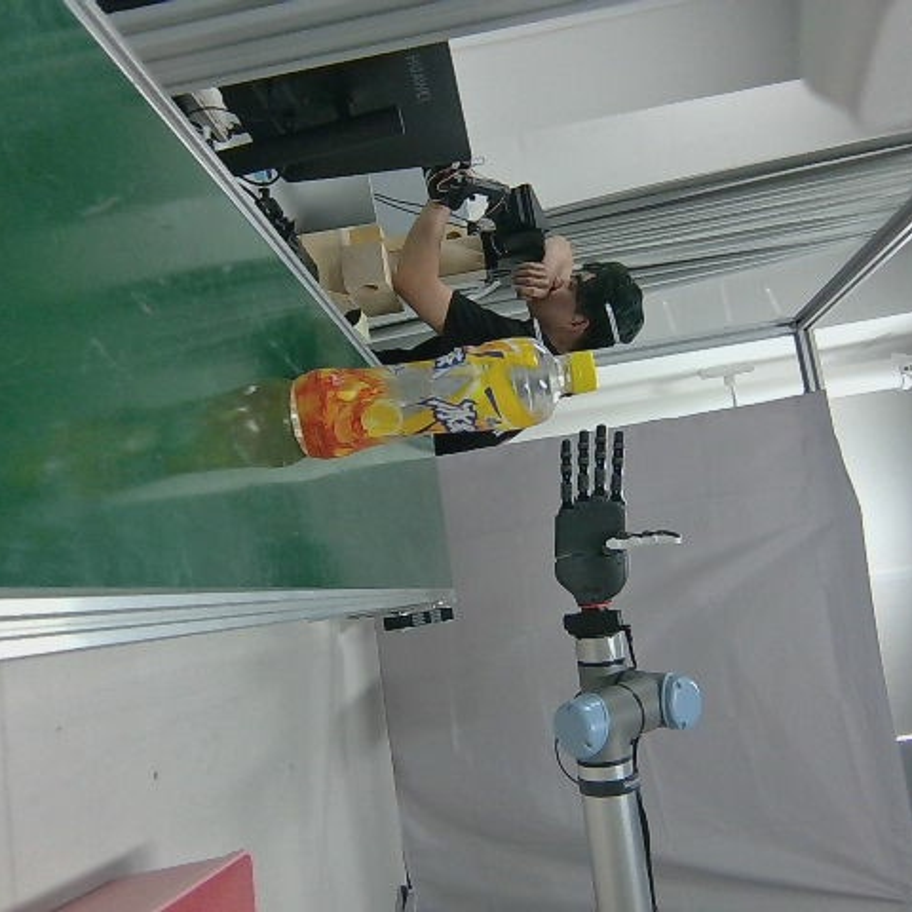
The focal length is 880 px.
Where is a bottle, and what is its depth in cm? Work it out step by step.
Position in the image: (502, 384)
Edge pixels: (438, 359), (449, 432)
Span in the image = sqrt((449 - 438)^2 + (432 - 359)^2) = 74 px
Real span: about 5.7 cm
Depth = focal length * real span / span in the image = 880 * 5.7 / 74 = 67.8 cm
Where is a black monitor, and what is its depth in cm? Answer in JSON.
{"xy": [384, 113], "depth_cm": 119.3}
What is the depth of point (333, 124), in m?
1.20
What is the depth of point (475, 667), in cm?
165.6
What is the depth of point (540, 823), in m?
1.60
